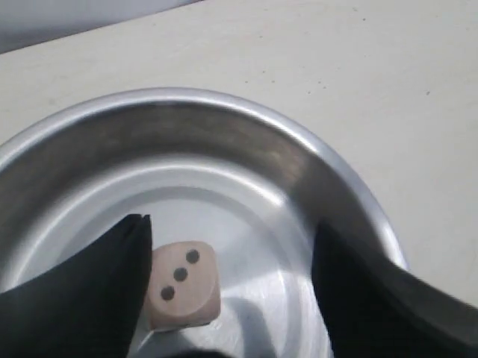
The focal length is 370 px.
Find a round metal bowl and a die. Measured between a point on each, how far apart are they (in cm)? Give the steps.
Round metal bowl: at (225, 173), depth ≈ 20.0 cm
Die: at (183, 296), depth ≈ 13.8 cm
Gap in the image plane ≈ 4.6 cm
Depth gap = 20.0 - 13.8 = 6.2 cm
Straight-line distance = √(gap in the image plane² + depth gap²) = √(4.6² + 6.2²) = 7.7 cm
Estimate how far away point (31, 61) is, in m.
0.229
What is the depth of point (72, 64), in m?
0.231
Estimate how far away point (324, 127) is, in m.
0.233
